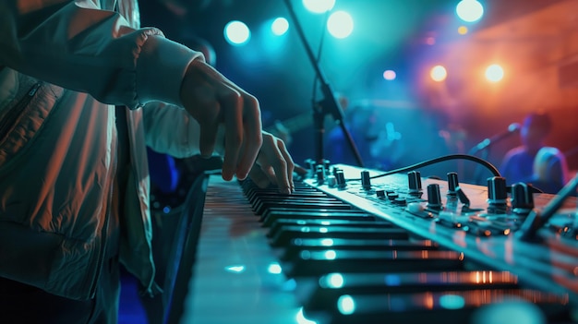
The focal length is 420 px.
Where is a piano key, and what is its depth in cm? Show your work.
Location: (396, 285)
Endpoints: (296, 293), (516, 276)
Span in pixels = sqrt((516 - 296)^2 + (293 - 276)^2) = 221 px
Actual span ≈ 8.9 cm
Depth = focal length * actual span / span in pixels = 420 * 8.9 / 221 = 16.9 cm
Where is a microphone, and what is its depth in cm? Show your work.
Location: (496, 138)
Endpoints: (469, 152), (520, 125)
Span in pixels = sqrt((520 - 469)^2 + (152 - 125)^2) = 58 px
Actual span ≈ 17.8 cm
Depth = focal length * actual span / span in pixels = 420 * 17.8 / 58 = 128.9 cm
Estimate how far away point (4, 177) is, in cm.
32.2
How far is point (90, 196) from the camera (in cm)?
35.7
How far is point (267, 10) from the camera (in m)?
1.869
